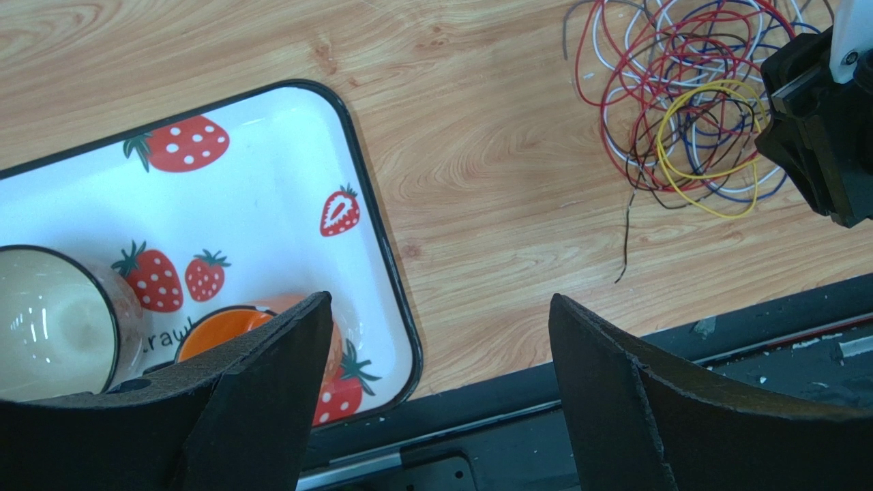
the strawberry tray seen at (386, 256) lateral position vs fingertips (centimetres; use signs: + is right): -4
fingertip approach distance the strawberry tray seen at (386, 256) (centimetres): 13
